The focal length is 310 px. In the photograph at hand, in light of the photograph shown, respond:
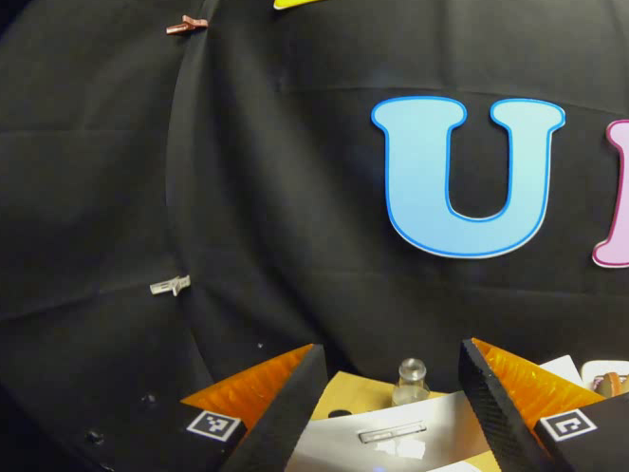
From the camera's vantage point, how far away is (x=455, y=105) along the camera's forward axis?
0.422m

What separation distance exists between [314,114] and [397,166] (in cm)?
20.4

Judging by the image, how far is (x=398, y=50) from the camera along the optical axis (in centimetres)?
43.9

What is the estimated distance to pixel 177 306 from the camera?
0.738 meters

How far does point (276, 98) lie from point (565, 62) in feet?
1.880

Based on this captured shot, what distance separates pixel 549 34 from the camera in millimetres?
295

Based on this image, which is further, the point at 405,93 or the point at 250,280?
the point at 250,280

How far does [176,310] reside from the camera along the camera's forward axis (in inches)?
28.90

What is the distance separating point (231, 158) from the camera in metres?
0.653

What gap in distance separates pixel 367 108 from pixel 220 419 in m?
0.543

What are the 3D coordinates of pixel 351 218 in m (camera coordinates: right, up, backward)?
(0.069, 0.036, -0.567)

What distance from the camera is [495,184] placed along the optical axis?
0.426m

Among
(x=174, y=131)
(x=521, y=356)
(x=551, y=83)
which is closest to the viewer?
(x=551, y=83)

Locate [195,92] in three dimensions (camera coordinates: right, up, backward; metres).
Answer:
(-0.324, 0.392, -0.651)

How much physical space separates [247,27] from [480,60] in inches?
21.76

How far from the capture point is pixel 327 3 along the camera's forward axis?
18.54 inches

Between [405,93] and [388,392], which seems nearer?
[405,93]

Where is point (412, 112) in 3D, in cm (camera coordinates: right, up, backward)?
(15.9, 24.1, -46.0)

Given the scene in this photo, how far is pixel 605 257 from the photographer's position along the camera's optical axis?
34.6 centimetres

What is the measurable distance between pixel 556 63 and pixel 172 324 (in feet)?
3.505

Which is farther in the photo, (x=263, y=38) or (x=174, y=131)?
(x=174, y=131)

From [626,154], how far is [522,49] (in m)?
0.281

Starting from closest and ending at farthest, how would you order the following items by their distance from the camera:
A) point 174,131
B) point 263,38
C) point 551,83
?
point 551,83 < point 263,38 < point 174,131
